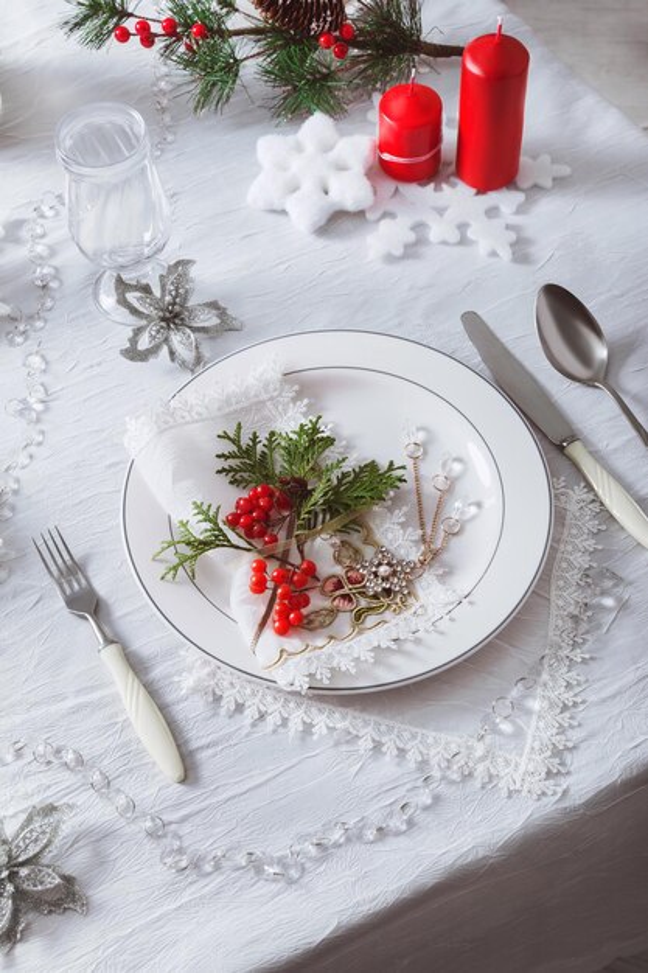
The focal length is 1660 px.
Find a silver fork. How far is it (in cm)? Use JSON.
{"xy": [111, 655], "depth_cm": 101.2}
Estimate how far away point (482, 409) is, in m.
1.089
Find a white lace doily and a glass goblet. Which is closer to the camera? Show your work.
White lace doily: pixel (491, 731), depth ~ 97.9 cm
Glass goblet: pixel (112, 196), depth ~ 113.0 cm
Depths: 97.9 < 113.0
Closer to the camera: white lace doily
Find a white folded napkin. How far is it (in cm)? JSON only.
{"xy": [193, 477], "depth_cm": 105.7}
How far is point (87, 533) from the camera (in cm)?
107.6
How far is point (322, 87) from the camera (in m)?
1.284
